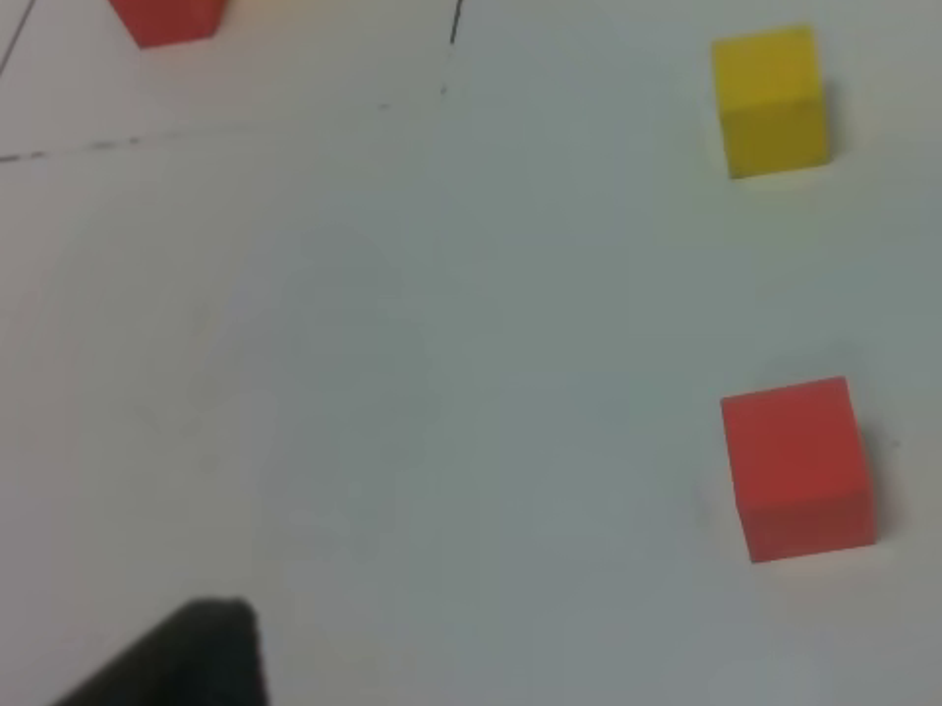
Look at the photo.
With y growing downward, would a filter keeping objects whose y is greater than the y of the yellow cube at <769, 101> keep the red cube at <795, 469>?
yes
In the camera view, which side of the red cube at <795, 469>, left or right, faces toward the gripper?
left
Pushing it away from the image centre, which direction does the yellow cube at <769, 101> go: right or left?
right
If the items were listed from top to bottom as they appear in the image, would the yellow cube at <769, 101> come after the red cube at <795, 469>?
no
